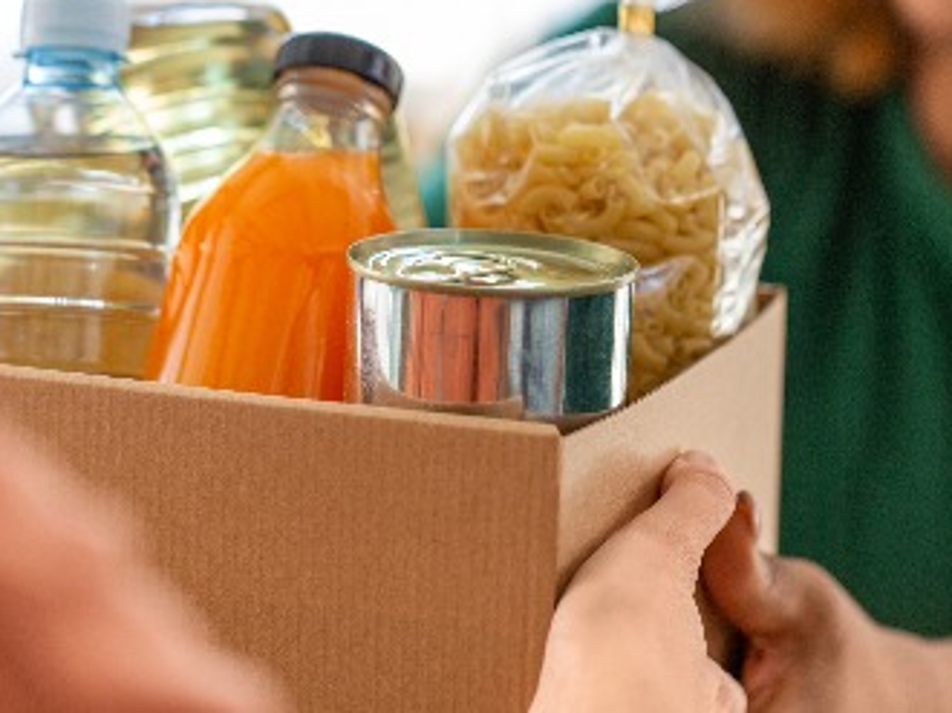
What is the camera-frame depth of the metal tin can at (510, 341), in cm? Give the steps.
Edge pixels: (353, 314), (631, 338)
Real size across the view ≈ 9.9 cm
Size in the image = √((631 − 353)² + (338 − 314)²) = 279 px
Focal length ≈ 1830 px
Distance = focal length × real size ÷ size in the image = 1830 × 9.9 ÷ 279 = 64.9 cm
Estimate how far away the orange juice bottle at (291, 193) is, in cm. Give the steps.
Edge pixels: (342, 34), (243, 391)
Real size across the view ≈ 14.6 cm
Size in the image = √((342 − 243)² + (391 − 34)²) = 370 px
Distance = focal length × real size ÷ size in the image = 1830 × 14.6 ÷ 370 = 72.2 cm
